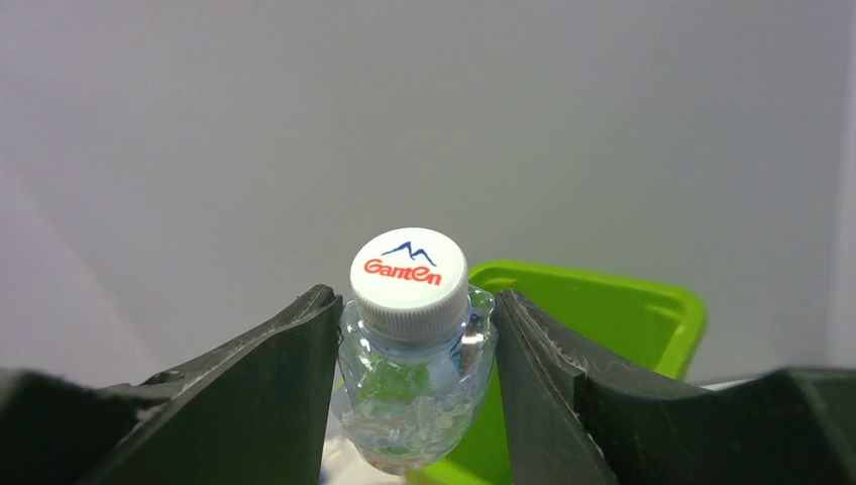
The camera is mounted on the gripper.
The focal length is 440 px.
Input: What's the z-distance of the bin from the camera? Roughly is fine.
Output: 486 mm.
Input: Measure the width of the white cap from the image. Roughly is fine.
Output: 30 mm.
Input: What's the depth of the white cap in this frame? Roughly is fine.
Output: 116 mm.
